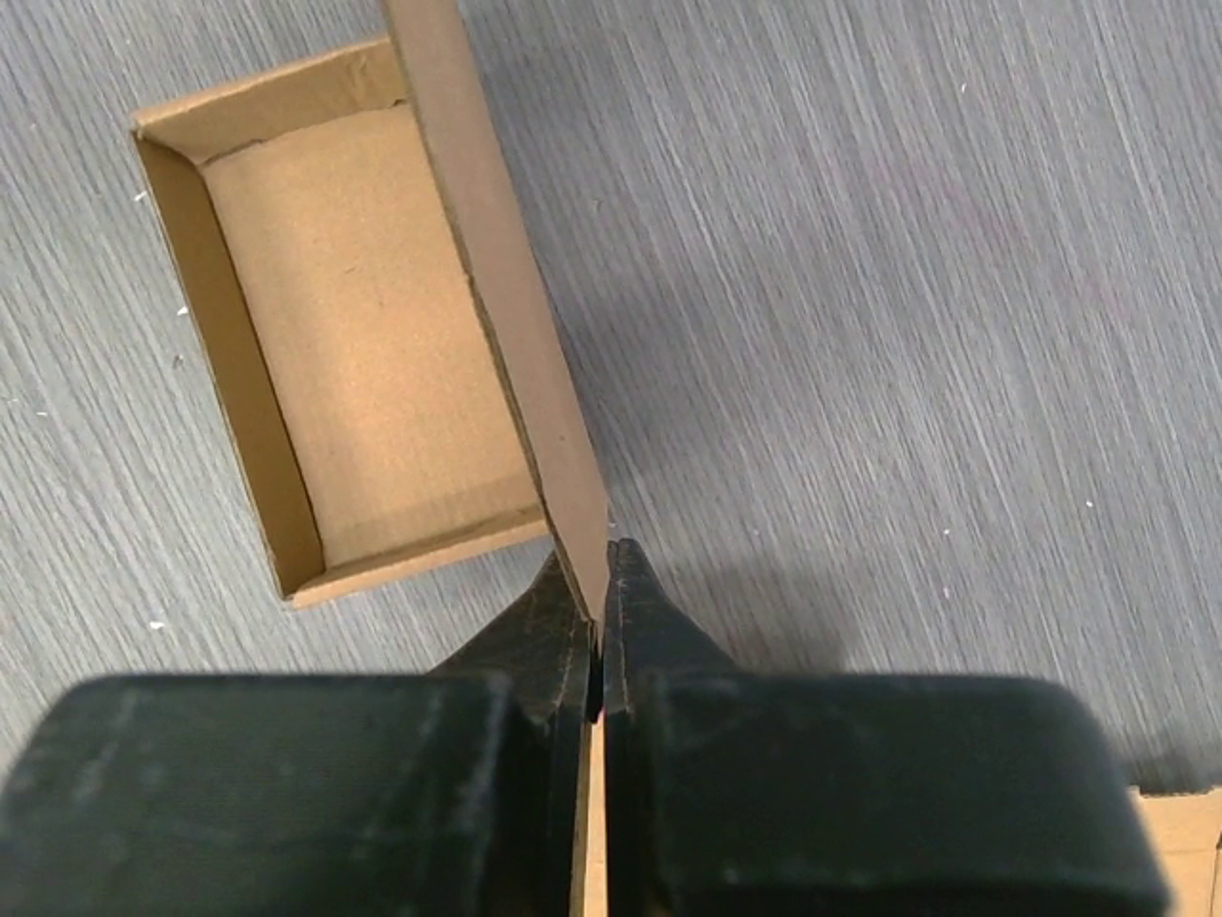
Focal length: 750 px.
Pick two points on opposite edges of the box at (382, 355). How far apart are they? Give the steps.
True span ≈ 12.9 cm
Endpoints: (292, 63), (446, 560)
Apparent span = √((446 - 292)² + (560 - 63)²) = 520 px
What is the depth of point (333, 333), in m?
0.212
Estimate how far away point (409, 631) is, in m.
0.236
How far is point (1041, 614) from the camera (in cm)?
27.1
